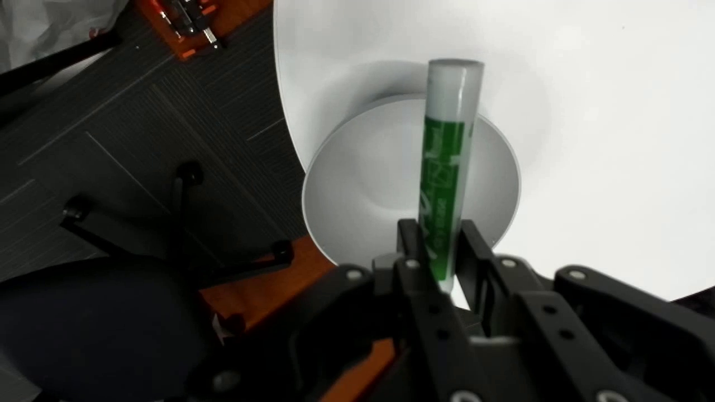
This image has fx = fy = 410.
Need to know how much deeper the point at [166, 22] is than the point at [540, 190]. Measure in centimetres. Answer: 58.5 cm
Estimate the true distance between the point at [606, 367] and the point at [220, 118]. Measure in centimetres. Answer: 120.4 cm
What distance is the point at [423, 349] from the camera at? Measure in centimetres. Answer: 8.3 cm
Say which is more distant from the camera: the point at [61, 151] or the point at [49, 385]. Answer: the point at [61, 151]
Need to know the nearer one: the point at [220, 118] or the point at [606, 367]. Answer: the point at [606, 367]
how far between the point at [423, 349] and the point at [61, 151]
Measure in centimetres. Answer: 144.7 cm
What is the distance between the point at [540, 190] and the point at [166, 22], measured point to point? Measure in centimetres. Answer: 96.5 cm
